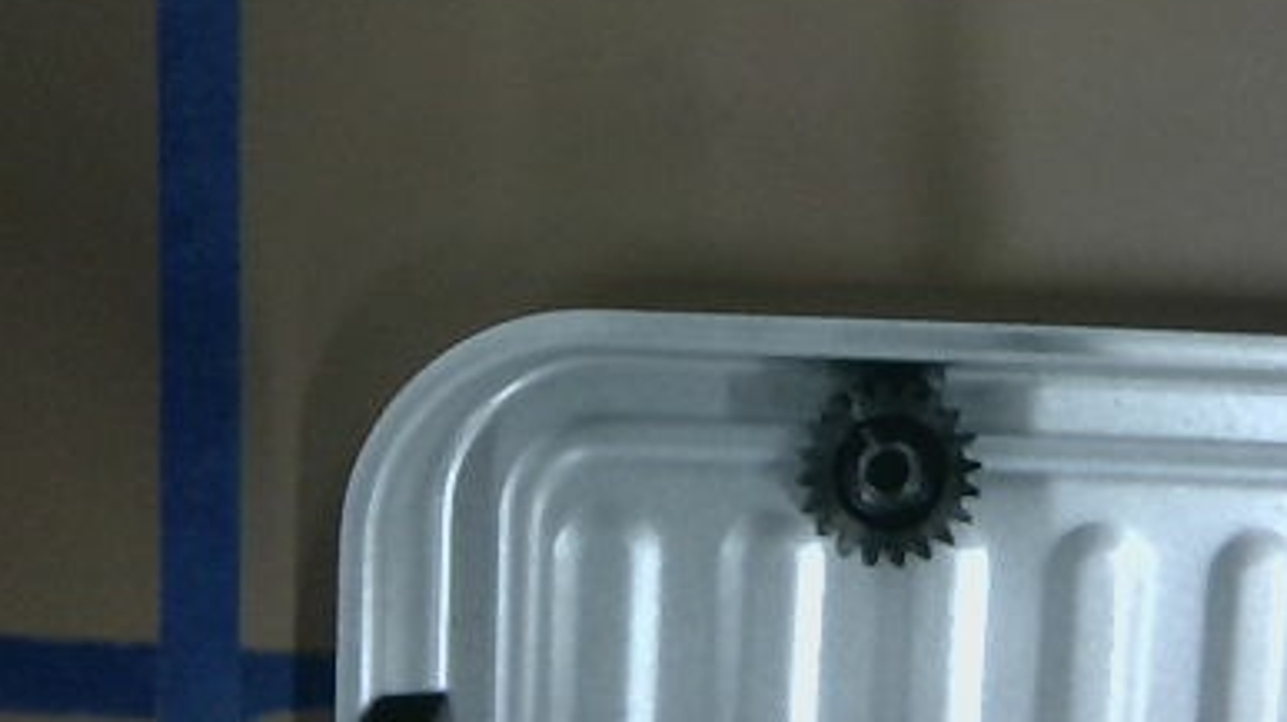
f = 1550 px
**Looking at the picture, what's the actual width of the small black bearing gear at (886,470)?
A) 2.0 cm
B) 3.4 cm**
A

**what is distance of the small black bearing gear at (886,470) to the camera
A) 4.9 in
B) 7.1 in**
B

